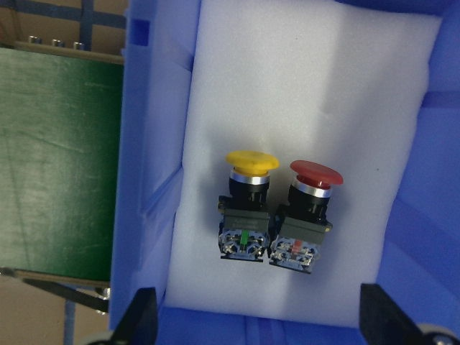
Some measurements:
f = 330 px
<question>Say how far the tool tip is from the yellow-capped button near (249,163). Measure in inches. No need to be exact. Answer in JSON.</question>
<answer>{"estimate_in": 4}</answer>
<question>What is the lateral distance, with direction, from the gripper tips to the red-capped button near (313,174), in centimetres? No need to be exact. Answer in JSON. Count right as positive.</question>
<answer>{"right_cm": 4}</answer>
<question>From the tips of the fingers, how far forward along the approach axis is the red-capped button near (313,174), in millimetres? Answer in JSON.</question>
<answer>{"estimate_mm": 71}</answer>
